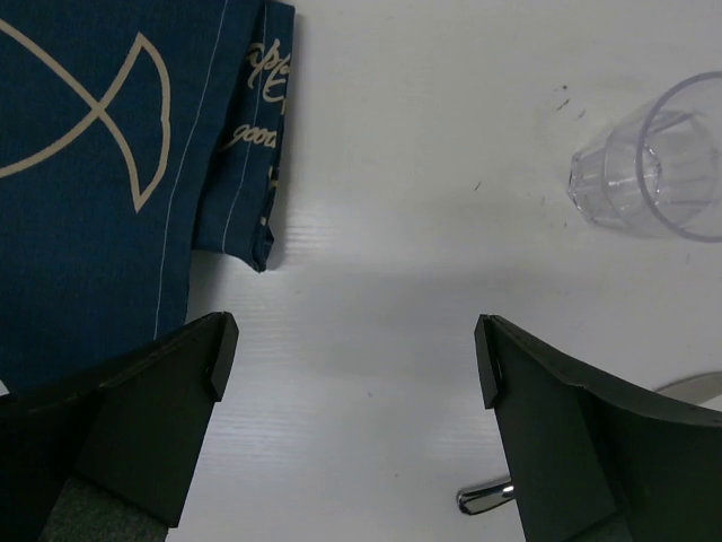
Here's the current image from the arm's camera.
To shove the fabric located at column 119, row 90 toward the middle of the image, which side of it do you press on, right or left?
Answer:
left
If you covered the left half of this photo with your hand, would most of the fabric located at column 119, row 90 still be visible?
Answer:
no
